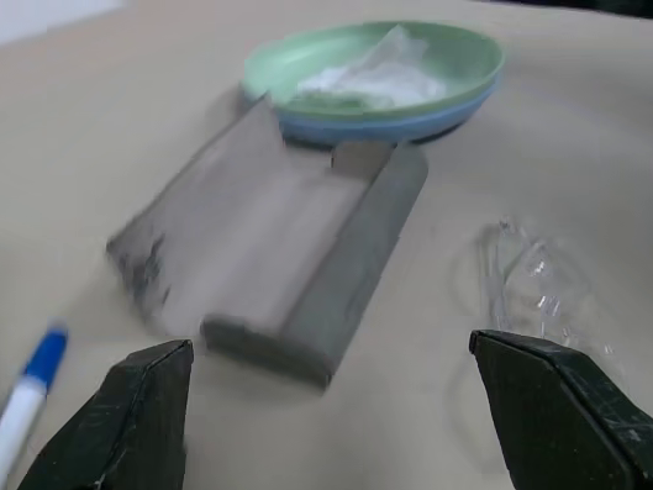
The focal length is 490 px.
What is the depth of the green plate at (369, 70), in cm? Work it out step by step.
Physical span: about 17.4 cm
Endpoints: (244, 78), (503, 62)
Apparent span = sqrt((503 - 244)^2 + (78 - 62)^2) = 259 px
Distance from the camera = focal length * physical span / apparent span = 490 * 17.4 / 259 = 32.9 cm
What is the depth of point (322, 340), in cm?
16.6
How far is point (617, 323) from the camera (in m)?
0.192
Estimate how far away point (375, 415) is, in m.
0.175
